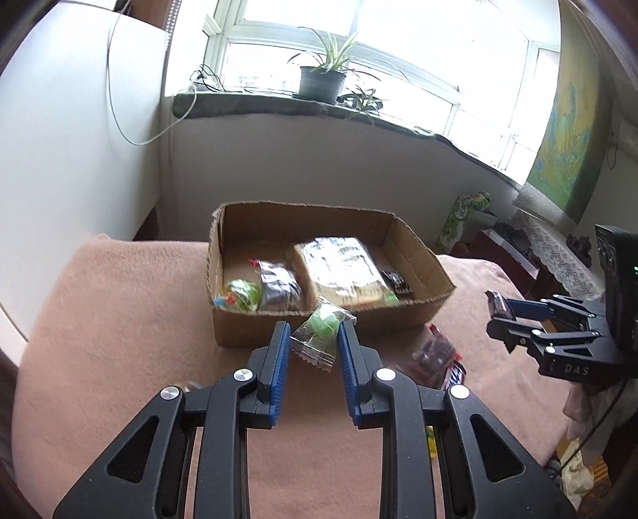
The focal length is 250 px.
**Do you think point (x=481, y=427) or point (x=449, y=236) is closer to the camera?
A) point (x=481, y=427) B) point (x=449, y=236)**
A

**For the log: distance between point (x=449, y=236) and point (x=507, y=163)?
A) 13.528 m B) 1.543 m C) 3.182 m D) 6.561 m**
B

**Depth of point (x=475, y=110) from the viewer?
A) 1.300 m B) 0.638 m**
A

**So how far away from us is point (x=507, y=163) in this picture?
A) 0.735 m B) 2.284 m C) 1.073 m D) 1.565 m**
D

**So how far away from us is point (x=135, y=345) in this picture?
A) 0.380 m B) 0.182 m**
B

**What's the camera's distance to point (x=148, y=326)?
A) 0.203 m B) 0.286 m**
A

**Estimate the camera's range to point (x=200, y=416).
A) 0.061 m B) 0.092 m**
A

